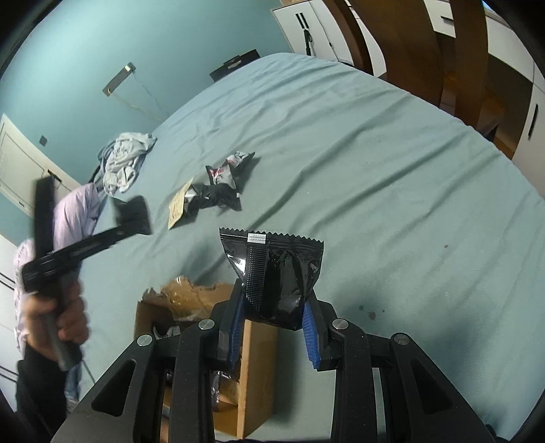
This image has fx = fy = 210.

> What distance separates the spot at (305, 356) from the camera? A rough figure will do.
199 millimeters.
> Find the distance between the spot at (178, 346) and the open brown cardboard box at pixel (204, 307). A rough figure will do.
134 millimeters.
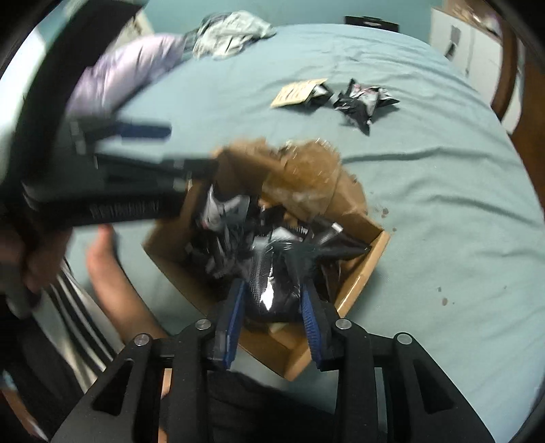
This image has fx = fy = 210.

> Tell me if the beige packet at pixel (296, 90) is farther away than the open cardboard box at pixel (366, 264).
Yes.
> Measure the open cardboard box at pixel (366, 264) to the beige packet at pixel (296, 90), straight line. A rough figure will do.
314 millimeters.
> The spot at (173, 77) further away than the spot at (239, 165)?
Yes.
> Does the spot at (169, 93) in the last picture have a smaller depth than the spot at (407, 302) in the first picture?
No.
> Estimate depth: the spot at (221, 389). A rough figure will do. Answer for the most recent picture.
166 millimeters.
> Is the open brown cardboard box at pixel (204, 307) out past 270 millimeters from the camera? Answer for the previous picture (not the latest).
No.
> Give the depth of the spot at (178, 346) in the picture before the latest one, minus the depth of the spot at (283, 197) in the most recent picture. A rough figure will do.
-106 millimeters.
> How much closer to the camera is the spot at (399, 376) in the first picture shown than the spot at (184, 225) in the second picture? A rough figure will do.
145 millimeters.
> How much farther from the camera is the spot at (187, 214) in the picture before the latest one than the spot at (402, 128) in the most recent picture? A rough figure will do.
122 millimeters.
